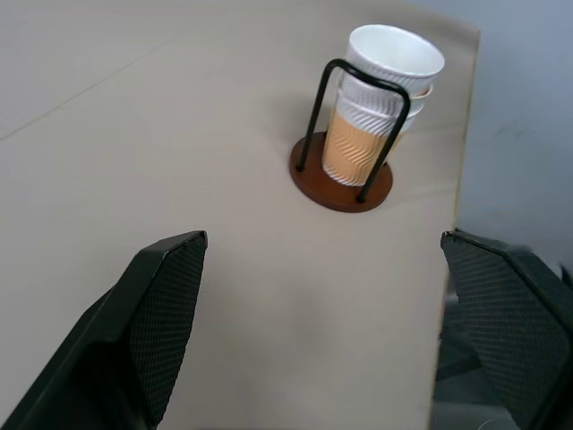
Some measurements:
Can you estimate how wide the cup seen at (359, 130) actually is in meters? The width of the cup seen at (359, 130) is 0.049 meters.
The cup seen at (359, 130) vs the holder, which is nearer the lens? Of the holder and the cup seen at (359, 130), the one nearer the lens is the cup.
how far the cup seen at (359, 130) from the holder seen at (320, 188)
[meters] The segment joining the cup seen at (359, 130) and the holder seen at (320, 188) has a length of 0.067 meters.
